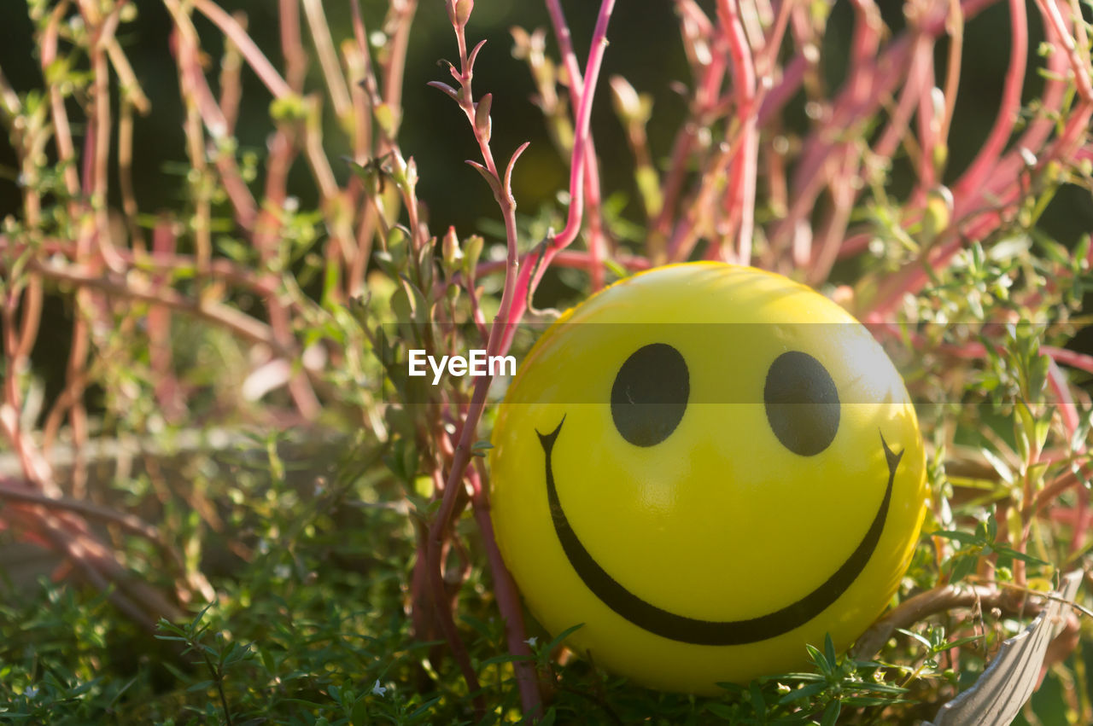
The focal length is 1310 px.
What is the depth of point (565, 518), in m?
0.184
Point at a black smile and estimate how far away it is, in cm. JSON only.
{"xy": [710, 627], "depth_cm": 18.2}
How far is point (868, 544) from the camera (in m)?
0.183
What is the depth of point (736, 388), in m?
0.180
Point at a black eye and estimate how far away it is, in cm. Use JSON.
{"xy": [649, 394], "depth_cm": 18.2}
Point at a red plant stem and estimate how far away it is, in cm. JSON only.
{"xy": [507, 607], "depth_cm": 19.9}
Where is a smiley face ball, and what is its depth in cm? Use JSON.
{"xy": [707, 476], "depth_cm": 17.7}
